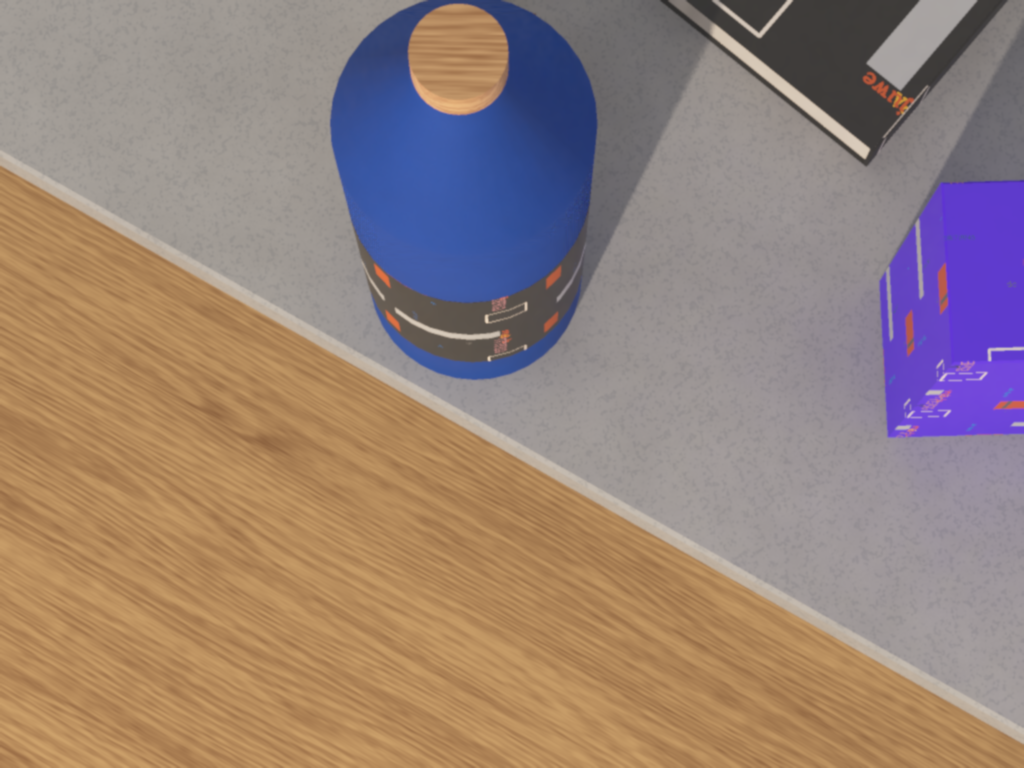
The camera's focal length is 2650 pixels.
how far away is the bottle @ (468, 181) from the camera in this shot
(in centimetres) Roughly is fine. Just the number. 84
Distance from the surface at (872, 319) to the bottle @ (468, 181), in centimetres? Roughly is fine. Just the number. 31
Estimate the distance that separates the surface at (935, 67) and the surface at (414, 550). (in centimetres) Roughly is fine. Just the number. 70
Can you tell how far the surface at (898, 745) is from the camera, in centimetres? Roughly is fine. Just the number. 168
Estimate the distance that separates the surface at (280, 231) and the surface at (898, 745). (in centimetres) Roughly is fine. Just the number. 73
